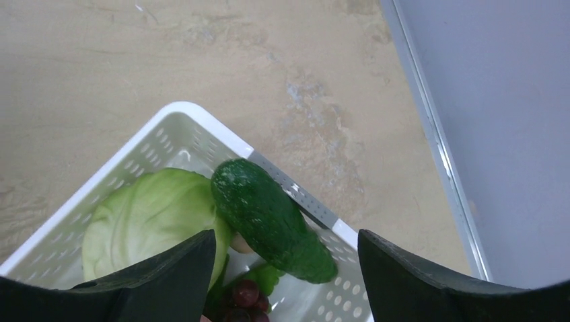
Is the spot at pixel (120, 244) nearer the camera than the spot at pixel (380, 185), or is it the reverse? spot at pixel (120, 244)
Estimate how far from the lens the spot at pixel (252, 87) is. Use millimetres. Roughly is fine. 306
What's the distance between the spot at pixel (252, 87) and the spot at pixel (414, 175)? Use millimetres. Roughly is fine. 213
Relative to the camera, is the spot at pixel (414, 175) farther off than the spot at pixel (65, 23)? Yes
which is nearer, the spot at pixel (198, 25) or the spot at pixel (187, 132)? spot at pixel (187, 132)
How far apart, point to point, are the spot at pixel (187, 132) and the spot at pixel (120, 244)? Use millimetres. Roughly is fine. 96
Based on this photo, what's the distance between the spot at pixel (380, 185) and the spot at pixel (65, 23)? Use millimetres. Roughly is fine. 348
